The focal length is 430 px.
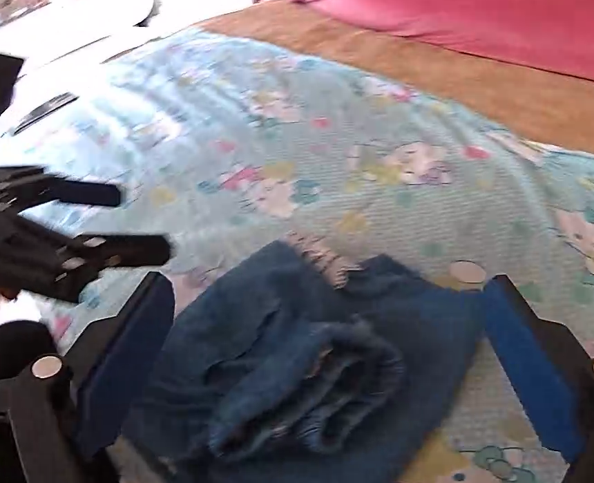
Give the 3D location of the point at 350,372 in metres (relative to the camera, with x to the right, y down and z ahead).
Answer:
(0.032, 0.082, 0.253)

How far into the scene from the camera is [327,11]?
88.6 cm

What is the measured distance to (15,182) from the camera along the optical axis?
9.02 inches

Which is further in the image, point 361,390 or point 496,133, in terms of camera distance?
point 496,133

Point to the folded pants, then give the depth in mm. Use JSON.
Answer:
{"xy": [304, 390], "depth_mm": 245}

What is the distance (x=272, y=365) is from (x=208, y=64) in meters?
0.664

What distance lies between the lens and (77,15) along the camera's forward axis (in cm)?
126.7

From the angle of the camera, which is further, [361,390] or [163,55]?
[163,55]

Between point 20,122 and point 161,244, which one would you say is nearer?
point 161,244

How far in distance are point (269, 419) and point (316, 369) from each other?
45 mm

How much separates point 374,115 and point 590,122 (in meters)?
0.313

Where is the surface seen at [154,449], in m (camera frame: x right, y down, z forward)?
(-0.098, 0.146, 0.256)

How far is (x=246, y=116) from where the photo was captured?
1.895 ft

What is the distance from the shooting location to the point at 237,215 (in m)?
0.433

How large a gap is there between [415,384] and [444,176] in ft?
0.818

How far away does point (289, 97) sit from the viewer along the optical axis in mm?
604

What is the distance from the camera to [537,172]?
1.341ft

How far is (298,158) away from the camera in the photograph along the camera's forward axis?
1.617 feet
